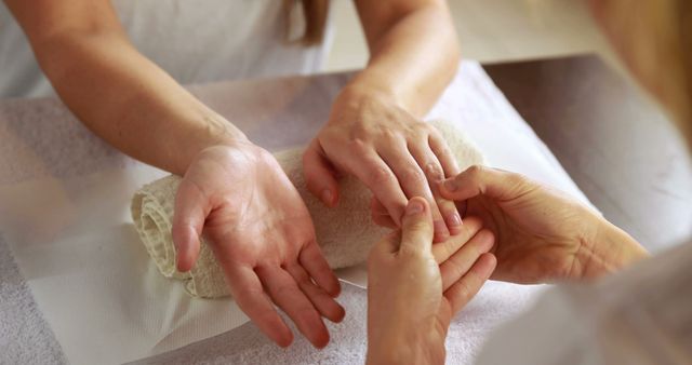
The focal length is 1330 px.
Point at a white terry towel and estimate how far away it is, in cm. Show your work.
Pixel: (329, 224)
Endpoints: (147, 246), (481, 162)
Apparent size = √((481 − 147)² + (246 − 162)²) = 344 px
Actual size ≈ 33.0 cm
Depth = focal length × actual size / apparent size = 1330 × 33.0 / 344 = 127.6 cm
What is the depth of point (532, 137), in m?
1.486
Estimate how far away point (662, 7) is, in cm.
80.9
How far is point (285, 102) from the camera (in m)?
1.516
